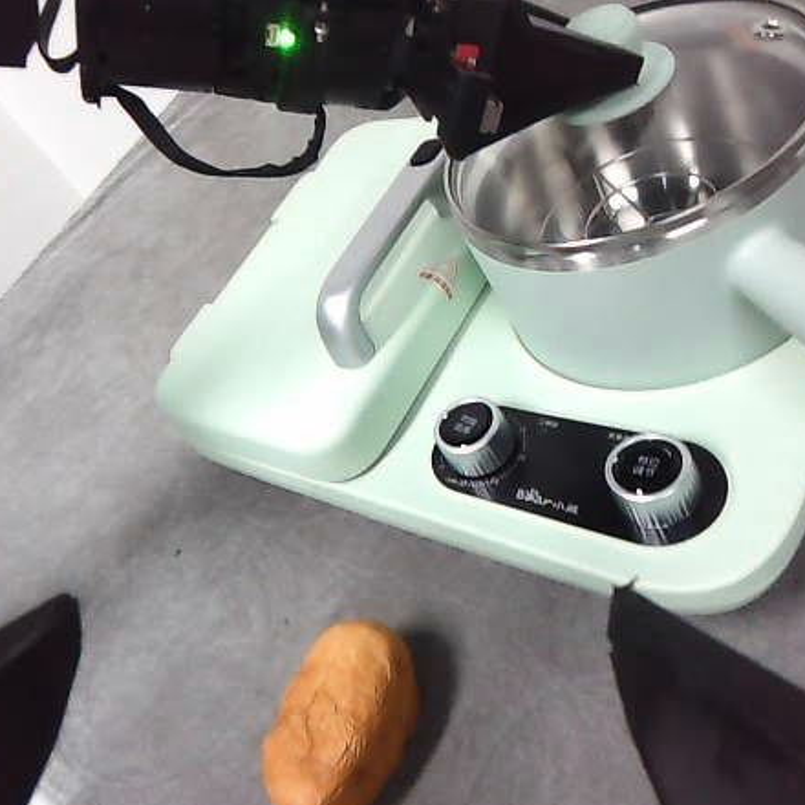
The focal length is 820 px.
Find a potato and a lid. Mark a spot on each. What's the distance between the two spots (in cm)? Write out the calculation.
Potato: pixel (348, 714), depth ≈ 35.7 cm
Lid: pixel (754, 48), depth ≈ 33.2 cm
Gap across the image ≈ 32.0 cm
Depth gap = 35.7 - 33.2 = 2.5 cm
Straight-line distance = sqrt(gap across the image^2 + depth gap^2) = sqrt(32.0^2 + 2.5^2) = 32.1 cm
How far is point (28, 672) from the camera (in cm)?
10.5
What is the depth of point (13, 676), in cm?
10.1
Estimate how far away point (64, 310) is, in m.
0.829
